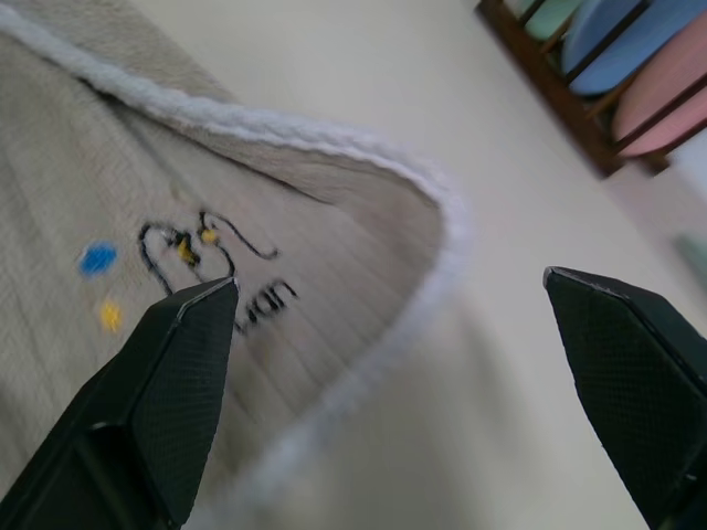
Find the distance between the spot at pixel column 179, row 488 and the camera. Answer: 69mm
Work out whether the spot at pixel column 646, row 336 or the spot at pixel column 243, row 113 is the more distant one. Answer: The spot at pixel column 243, row 113
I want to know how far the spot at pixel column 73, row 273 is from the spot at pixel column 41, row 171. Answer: 37mm
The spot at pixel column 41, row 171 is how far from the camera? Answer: 135mm
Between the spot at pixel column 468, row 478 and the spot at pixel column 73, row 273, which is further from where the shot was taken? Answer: The spot at pixel column 468, row 478
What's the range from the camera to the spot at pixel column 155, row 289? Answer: 131mm
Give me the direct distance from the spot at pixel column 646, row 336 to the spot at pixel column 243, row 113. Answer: 138mm
